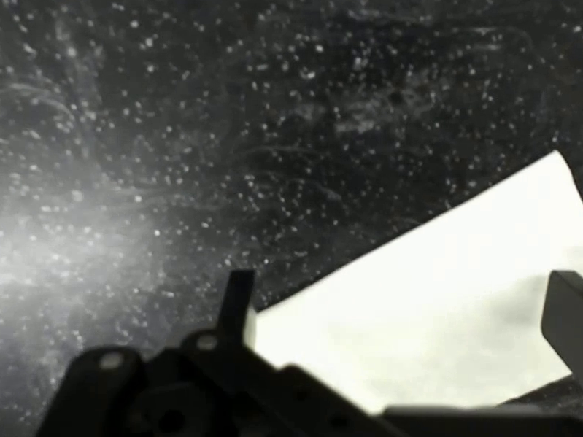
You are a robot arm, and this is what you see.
> Less than 13 in from the camera: is that where the spot at pixel (281,3) is?
[A] Yes [B] No
A
> Less than 3 in from the camera: is that where the spot at pixel (328,20) is?
[A] Yes [B] No
B
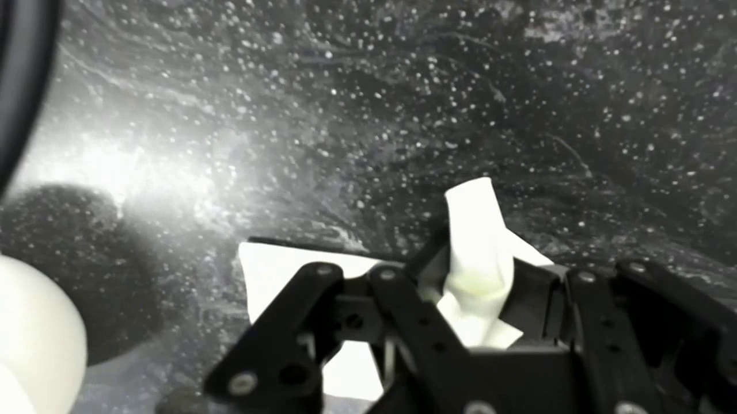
> Less than 8 in from the camera: is that where the spot at pixel (227,111) is?
[A] Yes [B] No
A
> Less than 15 in from the camera: is that where the spot at pixel (206,286) is?
[A] No [B] Yes
B
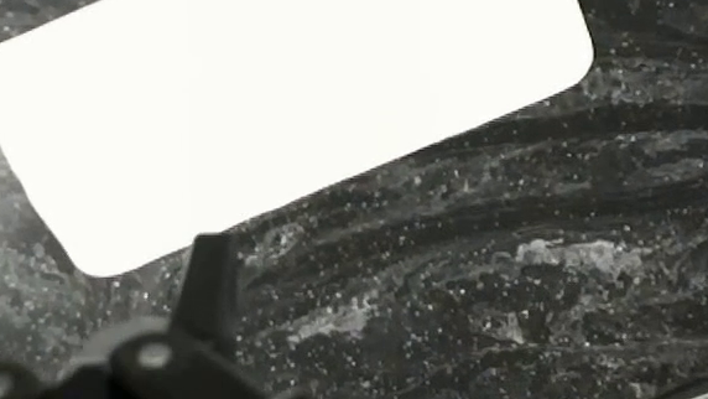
> Less than 30 in from the camera: is that where the spot at pixel (287,13) is?
[A] Yes [B] No
A
> Less than 6 in from the camera: is that where the spot at pixel (280,383) is?
[A] Yes [B] No
B
